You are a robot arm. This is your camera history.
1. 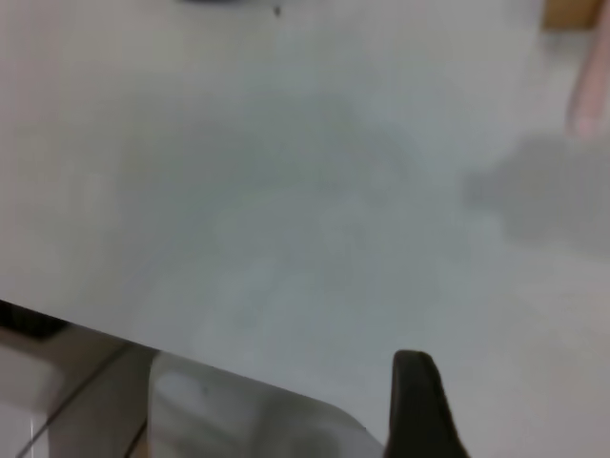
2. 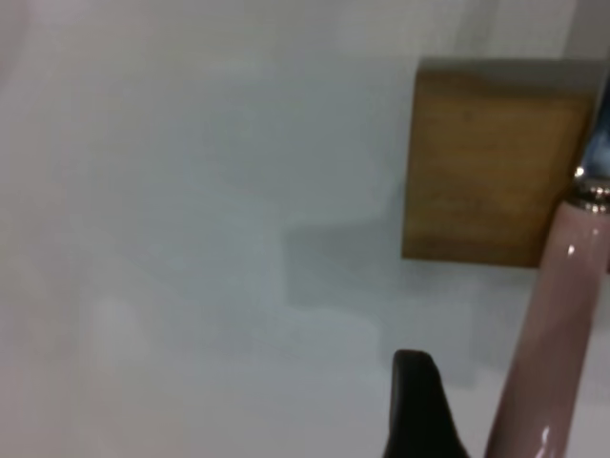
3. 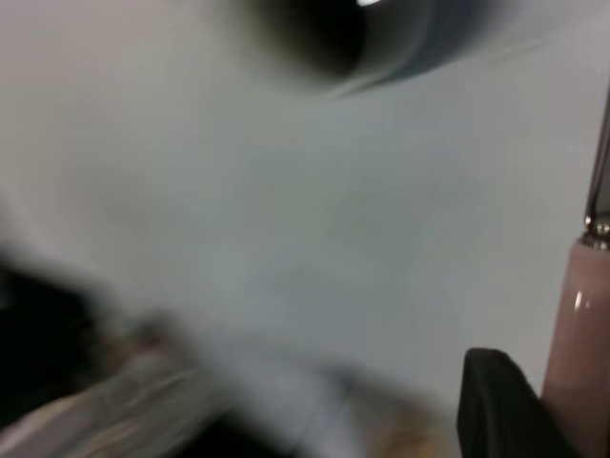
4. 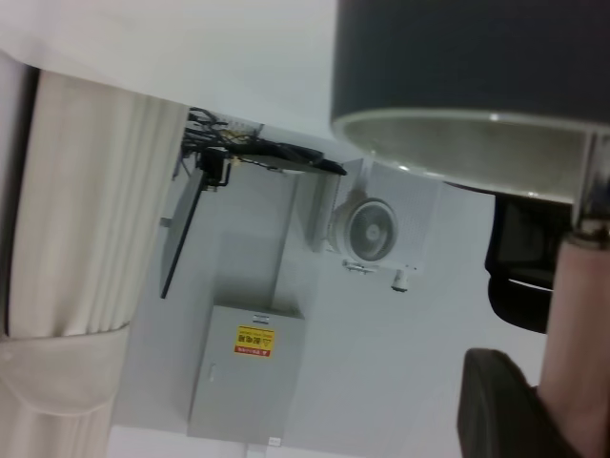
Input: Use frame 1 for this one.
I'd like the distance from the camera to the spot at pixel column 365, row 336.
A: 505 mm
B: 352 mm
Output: B
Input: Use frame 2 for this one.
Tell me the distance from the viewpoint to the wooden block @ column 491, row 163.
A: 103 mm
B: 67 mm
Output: A
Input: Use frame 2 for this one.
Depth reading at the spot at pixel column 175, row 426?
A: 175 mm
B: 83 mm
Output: A
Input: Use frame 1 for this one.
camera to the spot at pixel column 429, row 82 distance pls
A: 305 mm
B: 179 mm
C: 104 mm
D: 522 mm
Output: A
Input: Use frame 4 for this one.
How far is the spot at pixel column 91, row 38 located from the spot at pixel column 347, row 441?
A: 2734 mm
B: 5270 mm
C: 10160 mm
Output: A
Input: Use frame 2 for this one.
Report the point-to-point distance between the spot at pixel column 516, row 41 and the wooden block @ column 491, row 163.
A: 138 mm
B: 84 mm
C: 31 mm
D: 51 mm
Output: C
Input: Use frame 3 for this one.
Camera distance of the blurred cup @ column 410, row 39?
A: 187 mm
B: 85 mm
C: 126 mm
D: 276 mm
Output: D
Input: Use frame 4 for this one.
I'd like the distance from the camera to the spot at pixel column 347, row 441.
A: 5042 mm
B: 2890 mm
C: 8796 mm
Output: B
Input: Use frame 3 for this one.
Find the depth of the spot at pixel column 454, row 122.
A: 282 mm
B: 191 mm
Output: A
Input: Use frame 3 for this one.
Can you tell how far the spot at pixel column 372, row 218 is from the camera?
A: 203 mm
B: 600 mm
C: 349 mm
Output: C
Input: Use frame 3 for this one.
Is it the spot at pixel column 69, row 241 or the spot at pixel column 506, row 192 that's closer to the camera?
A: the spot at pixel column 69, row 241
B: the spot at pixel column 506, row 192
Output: B
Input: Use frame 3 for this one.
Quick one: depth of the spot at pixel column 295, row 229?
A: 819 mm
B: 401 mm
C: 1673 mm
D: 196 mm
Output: B
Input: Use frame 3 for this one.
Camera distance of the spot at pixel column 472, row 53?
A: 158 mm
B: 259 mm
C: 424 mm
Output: B
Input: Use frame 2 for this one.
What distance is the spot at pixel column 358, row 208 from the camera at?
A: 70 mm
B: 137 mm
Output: B
